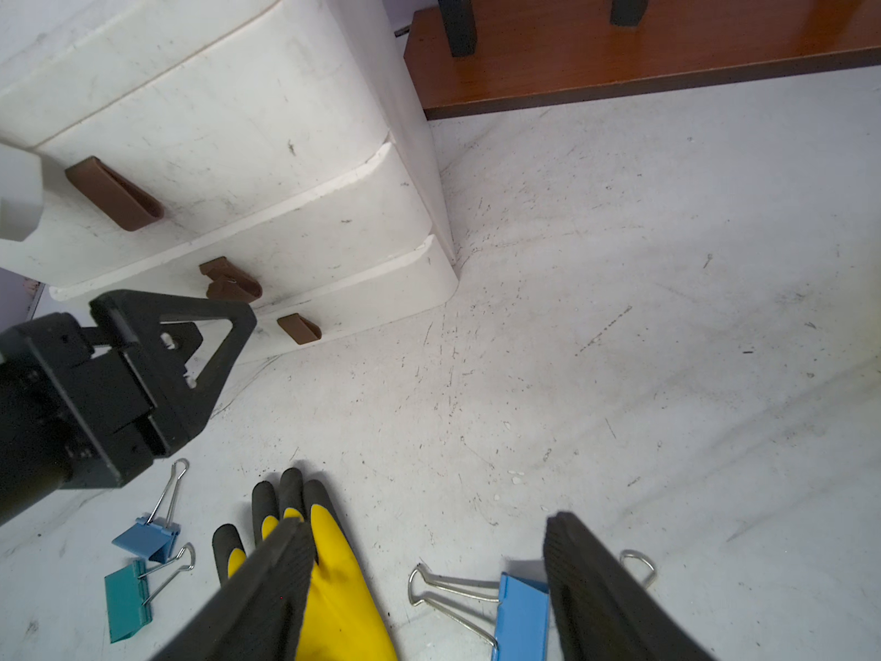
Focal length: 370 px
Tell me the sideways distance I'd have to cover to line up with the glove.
57 mm left
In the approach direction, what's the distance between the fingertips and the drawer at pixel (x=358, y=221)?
170 mm
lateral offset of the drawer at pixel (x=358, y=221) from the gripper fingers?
42 mm left
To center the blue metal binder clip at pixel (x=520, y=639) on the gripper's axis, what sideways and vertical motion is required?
58 mm right and 173 mm down
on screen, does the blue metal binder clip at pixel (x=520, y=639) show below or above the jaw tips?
below
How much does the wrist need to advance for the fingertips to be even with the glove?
80 mm
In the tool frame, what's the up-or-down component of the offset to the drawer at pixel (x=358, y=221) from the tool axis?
37 mm up
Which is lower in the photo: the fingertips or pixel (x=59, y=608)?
pixel (x=59, y=608)
